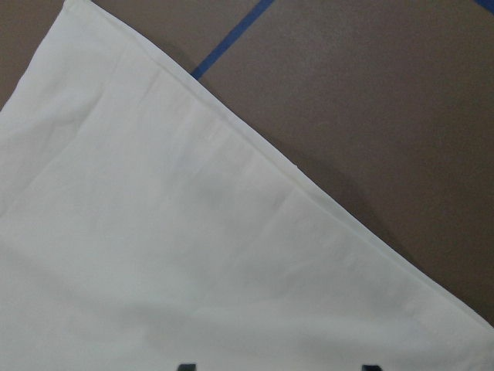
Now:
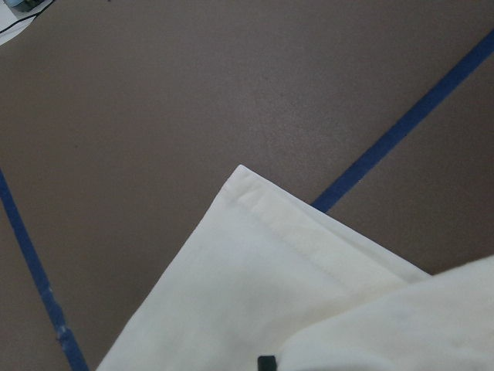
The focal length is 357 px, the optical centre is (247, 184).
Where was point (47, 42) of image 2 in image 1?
out of view
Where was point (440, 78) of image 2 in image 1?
[243, 16]
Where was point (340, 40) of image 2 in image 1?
out of view
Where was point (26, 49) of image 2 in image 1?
out of view
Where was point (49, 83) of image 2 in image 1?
[3, 11]
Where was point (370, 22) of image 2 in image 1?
out of view
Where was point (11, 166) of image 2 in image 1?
out of view
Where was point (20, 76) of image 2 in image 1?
out of view
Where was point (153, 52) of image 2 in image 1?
out of view
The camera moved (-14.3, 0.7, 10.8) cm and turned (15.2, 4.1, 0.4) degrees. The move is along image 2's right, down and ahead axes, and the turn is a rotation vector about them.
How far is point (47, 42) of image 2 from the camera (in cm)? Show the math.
Same point in image 1: out of view, so can't triangulate
Depth ~ 38.3 cm
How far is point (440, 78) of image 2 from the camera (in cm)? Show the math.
Same point in image 1: (243, 16)
Lens distortion: small
Corrected for the turn = (243, 16) rotated by (-15.2, -4.1, -0.4) degrees = (218, 121)
Parallax in x = 218 - 440 = -222 px
Pixels from centre = 218 - 247 = -29 px
Depth = (focal length * move right - pixels from centre * move ahead) / parallax = (357 * (-14.3) - (-29) * 10.8) / (-222) = (-5105.1 - (-313.2)) / (-222) = -4791.9 / (-222) = 21.6 cm
